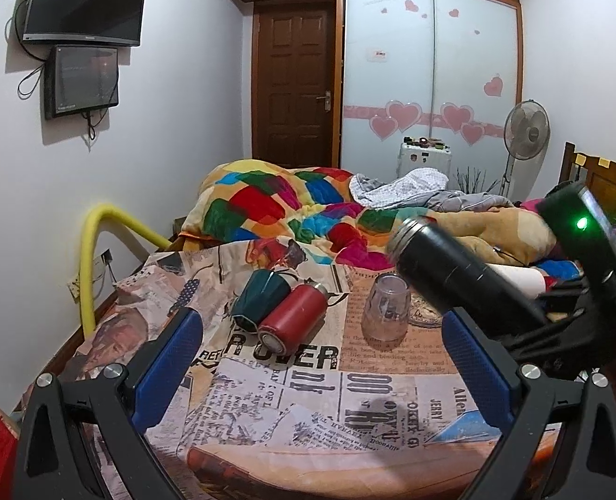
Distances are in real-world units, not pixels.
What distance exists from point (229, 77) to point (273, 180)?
1.934 metres

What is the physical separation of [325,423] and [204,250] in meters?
0.639

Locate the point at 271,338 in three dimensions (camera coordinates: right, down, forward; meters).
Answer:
(-0.048, 0.116, 0.364)

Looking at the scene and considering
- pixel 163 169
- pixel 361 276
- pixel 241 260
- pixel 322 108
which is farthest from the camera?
pixel 322 108

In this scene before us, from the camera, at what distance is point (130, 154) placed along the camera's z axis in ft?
4.061

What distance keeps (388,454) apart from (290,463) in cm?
10.7

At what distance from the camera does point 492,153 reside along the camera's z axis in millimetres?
1883

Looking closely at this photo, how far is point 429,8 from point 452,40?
0.316 metres

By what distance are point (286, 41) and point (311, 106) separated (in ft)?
2.416

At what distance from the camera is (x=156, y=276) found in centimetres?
65.3

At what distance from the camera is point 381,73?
1802mm

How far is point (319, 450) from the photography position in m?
0.261

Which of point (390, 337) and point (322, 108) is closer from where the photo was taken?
point (390, 337)

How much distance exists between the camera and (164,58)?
50.95 inches

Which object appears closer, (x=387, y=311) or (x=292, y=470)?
(x=292, y=470)

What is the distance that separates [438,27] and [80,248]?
2.655 metres

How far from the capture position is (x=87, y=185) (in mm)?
969

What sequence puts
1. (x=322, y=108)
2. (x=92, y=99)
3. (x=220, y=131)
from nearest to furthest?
(x=92, y=99) → (x=220, y=131) → (x=322, y=108)

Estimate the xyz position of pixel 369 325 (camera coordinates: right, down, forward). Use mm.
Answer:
(89, 111, 404)

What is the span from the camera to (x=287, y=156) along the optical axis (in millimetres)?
2850

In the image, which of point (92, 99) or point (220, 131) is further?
point (220, 131)

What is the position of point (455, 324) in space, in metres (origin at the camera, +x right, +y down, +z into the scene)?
(0.056, 0.030, 0.098)

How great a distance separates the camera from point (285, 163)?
2.896m
